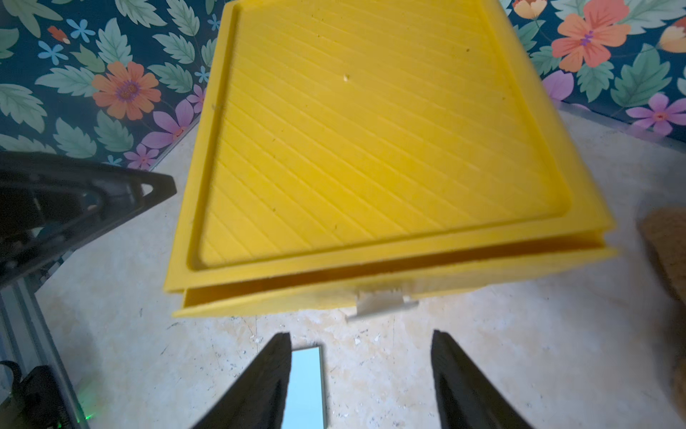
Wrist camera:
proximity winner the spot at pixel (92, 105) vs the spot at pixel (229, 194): the spot at pixel (229, 194)
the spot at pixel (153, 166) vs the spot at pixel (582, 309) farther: the spot at pixel (153, 166)
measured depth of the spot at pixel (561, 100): 37 centimeters
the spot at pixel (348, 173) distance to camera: 11 centimeters
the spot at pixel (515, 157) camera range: 10 centimeters
